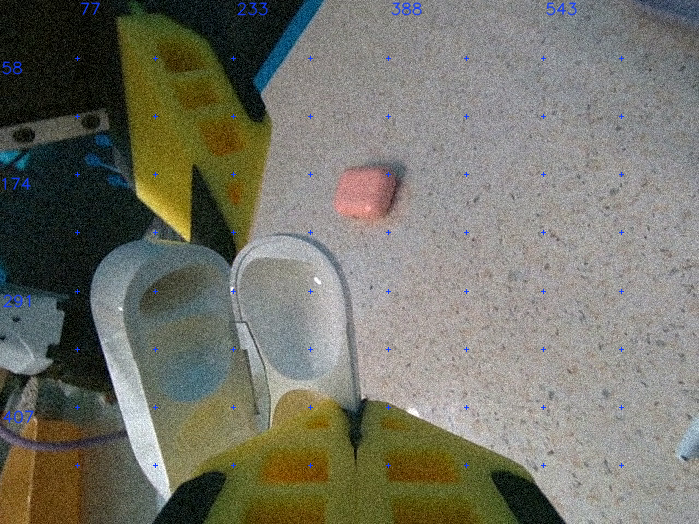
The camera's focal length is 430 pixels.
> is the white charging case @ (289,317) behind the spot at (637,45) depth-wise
No.
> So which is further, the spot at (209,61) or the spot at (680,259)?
spot at (680,259)
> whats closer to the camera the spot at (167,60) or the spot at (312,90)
spot at (167,60)
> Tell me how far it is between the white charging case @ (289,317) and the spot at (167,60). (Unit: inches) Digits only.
2.9
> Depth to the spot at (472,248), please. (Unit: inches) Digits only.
11.4
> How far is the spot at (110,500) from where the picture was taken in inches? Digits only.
22.0
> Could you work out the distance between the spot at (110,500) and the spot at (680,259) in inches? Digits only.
26.4
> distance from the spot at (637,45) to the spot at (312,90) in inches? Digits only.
13.1
